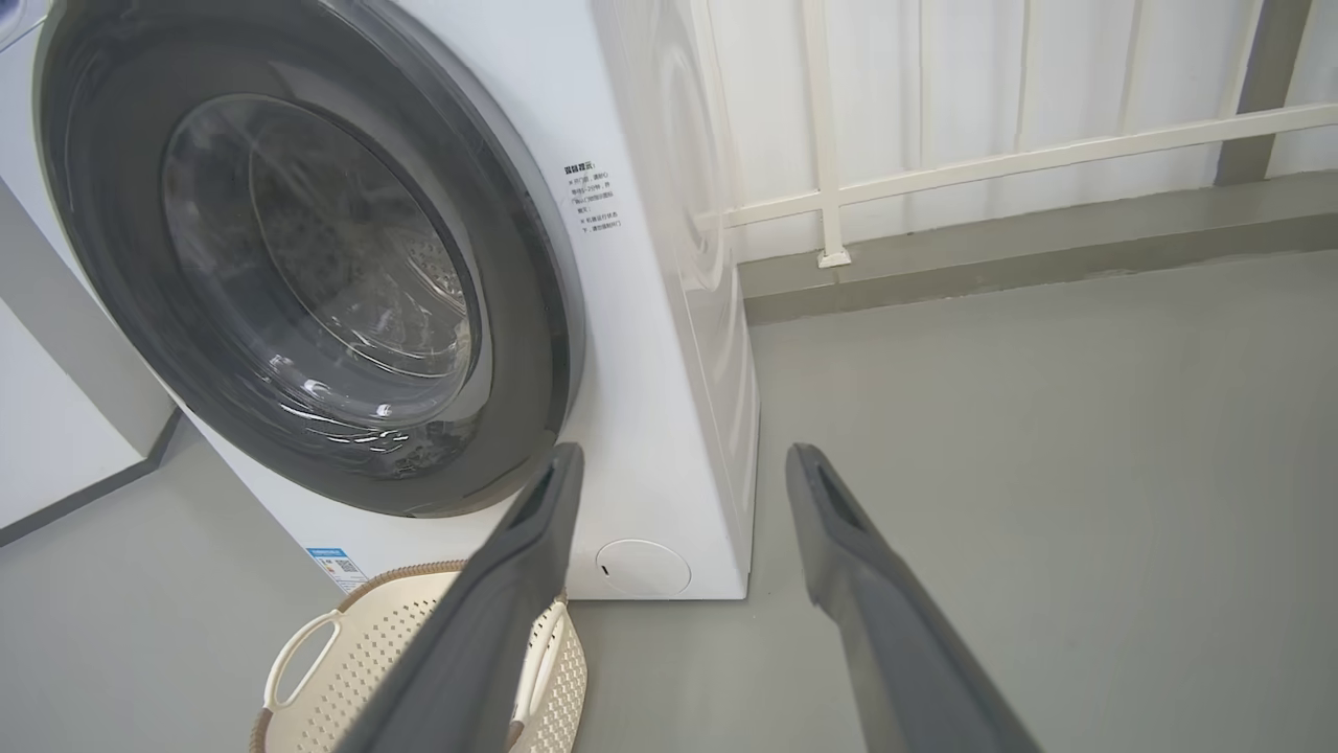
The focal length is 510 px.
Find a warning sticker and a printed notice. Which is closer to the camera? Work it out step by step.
Warning sticker: pixel (331, 561), depth: about 67.6 cm
Printed notice: pixel (587, 179), depth: about 34.5 cm
Depths: 34.5 < 67.6
Closer to the camera: printed notice
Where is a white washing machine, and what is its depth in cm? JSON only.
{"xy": [476, 242], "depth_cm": 34.6}
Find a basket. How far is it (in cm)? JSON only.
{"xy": [378, 618], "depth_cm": 57.9}
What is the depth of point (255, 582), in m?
0.829
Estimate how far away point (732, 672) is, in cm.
52.2
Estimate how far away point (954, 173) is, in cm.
106.4
